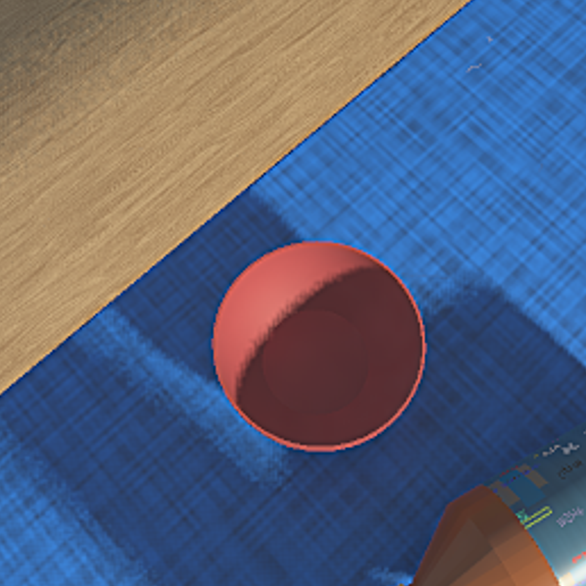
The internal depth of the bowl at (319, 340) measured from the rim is 4.3 cm.
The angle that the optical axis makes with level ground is 73 degrees.
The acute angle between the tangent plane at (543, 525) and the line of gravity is 75 degrees.
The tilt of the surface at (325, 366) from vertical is 90 degrees.
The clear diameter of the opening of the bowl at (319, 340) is 9.4 cm.
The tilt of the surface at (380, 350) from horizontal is 44 degrees.
